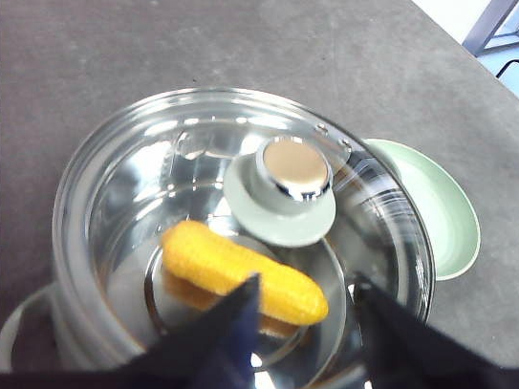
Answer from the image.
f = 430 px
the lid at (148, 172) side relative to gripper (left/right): Left
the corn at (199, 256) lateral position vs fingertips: 7.4cm left
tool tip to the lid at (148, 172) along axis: 17.9cm
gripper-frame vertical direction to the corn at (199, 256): Down
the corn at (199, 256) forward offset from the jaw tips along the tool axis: 15.2cm
